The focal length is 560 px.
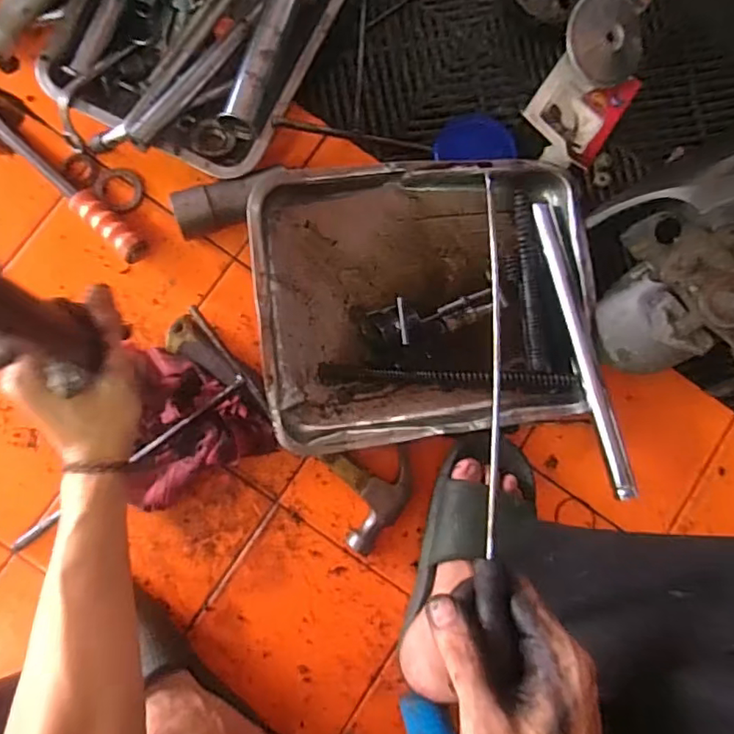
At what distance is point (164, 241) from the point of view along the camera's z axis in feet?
2.066

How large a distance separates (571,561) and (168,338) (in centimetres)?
45.0

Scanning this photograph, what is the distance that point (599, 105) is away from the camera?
0.718m

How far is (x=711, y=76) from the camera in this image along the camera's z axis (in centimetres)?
75.1

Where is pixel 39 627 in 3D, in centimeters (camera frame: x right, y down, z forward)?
(-21.1, 16.7, 34.7)

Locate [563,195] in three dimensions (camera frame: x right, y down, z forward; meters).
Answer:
(0.228, -0.202, 0.674)

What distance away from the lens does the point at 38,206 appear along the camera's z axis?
0.607 meters

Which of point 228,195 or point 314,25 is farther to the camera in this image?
point 314,25

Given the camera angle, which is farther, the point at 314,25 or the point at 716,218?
the point at 314,25

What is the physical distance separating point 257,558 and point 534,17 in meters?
0.717

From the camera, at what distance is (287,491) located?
0.630 m

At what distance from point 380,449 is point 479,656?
37.1 cm

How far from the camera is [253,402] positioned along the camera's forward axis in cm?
60.1

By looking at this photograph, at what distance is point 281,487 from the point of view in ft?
2.063

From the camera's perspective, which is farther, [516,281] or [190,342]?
[516,281]

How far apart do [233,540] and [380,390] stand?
0.235 meters

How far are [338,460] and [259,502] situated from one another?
10.1 cm

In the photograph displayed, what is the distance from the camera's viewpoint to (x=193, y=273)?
2.078 ft

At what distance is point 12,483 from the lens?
0.582 m

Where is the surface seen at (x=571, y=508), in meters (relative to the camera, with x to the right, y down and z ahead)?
(0.236, 0.163, 0.675)

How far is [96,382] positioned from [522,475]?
465mm
